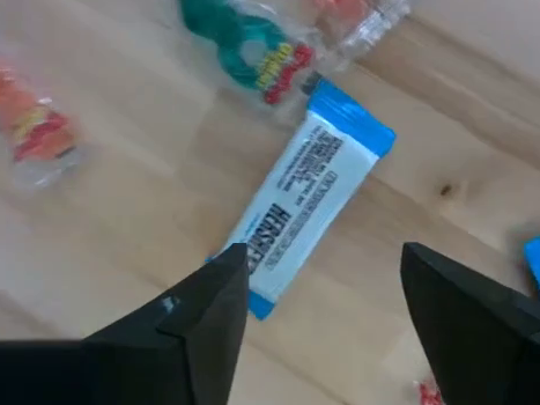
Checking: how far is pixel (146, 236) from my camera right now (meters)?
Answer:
The depth is 0.164 meters.
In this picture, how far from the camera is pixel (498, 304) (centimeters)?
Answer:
Depth: 6.7 centimeters.
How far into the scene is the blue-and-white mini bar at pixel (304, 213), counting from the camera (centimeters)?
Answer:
The depth is 13.9 centimeters.
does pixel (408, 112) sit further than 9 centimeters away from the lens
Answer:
Yes.
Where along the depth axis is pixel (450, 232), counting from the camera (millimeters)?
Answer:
Maybe 140 millimeters.
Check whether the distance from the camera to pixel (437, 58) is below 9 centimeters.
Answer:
No.
